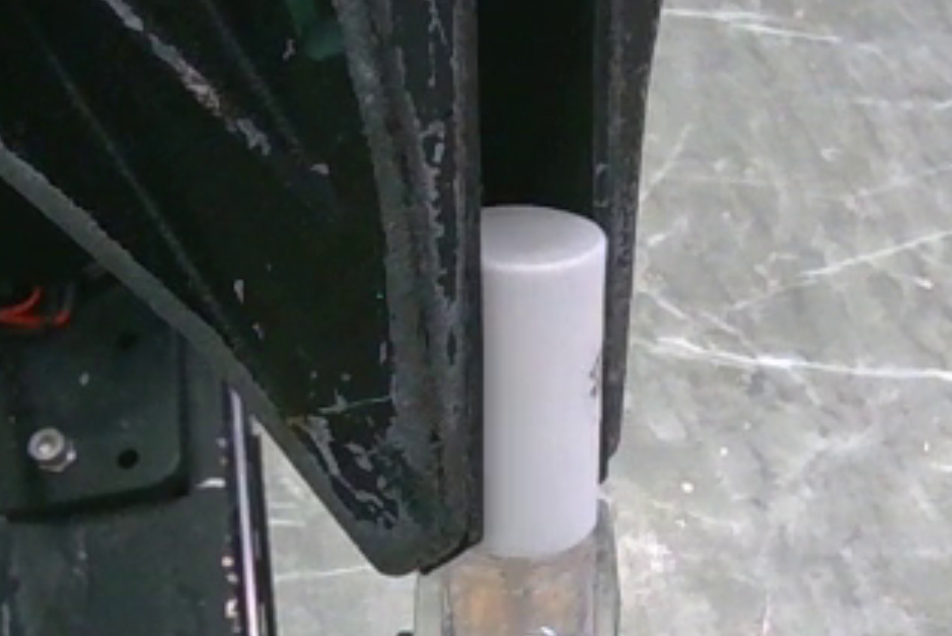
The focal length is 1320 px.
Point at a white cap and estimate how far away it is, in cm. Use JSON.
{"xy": [542, 248], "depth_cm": 11.3}
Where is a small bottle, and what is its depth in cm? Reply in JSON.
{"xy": [515, 607], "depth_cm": 12.5}
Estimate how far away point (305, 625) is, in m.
0.358
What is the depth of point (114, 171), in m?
0.116
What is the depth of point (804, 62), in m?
0.436
